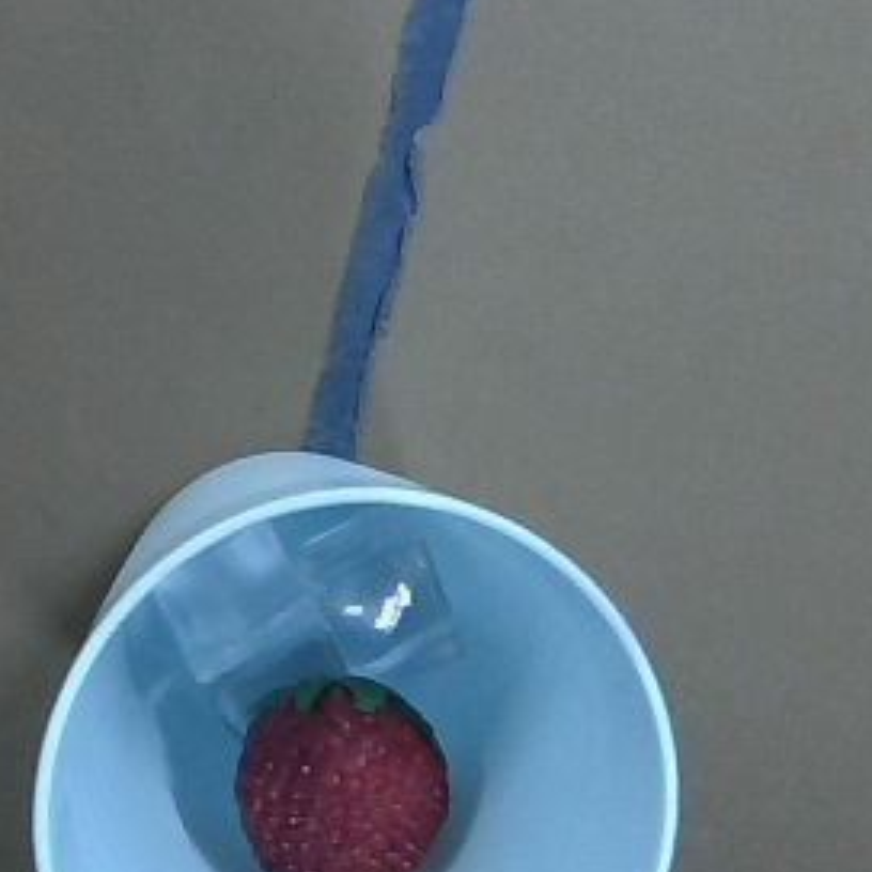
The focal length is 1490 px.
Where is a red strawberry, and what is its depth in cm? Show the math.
Position in the image: (341, 771)
Endpoints: (249, 740), (419, 861)
Span in the image = sqrt((419 - 249)^2 + (861 - 740)^2) = 209 px
Actual span ≈ 3.2 cm
Distance from the camera = focal length * actual span / span in the image = 1490 * 3.2 / 209 = 22.8 cm
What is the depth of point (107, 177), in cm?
25.4
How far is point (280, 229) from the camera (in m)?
0.257
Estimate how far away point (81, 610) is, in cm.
25.6
